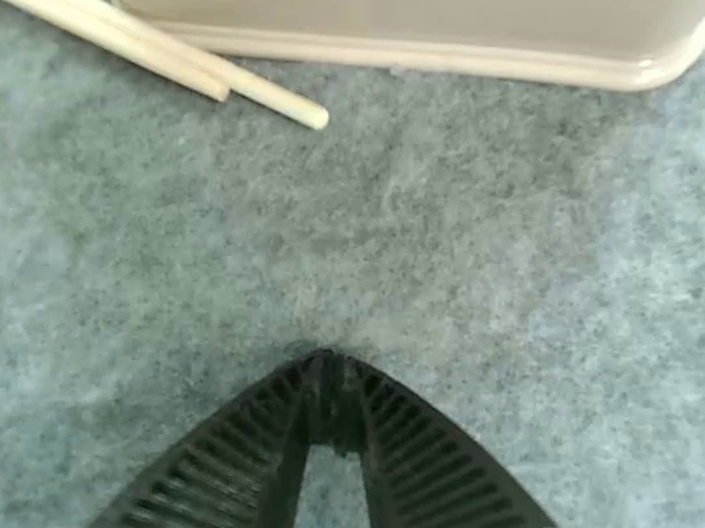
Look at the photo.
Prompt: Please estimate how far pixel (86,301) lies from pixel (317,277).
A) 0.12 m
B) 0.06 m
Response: B) 0.06 m

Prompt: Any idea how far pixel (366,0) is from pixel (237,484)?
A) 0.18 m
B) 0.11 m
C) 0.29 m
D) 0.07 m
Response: B) 0.11 m

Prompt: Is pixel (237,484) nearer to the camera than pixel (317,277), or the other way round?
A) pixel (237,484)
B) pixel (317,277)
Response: A) pixel (237,484)

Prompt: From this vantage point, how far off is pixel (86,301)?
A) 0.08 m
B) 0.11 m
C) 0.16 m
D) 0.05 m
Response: C) 0.16 m

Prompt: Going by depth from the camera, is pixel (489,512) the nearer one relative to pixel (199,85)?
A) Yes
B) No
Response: A) Yes

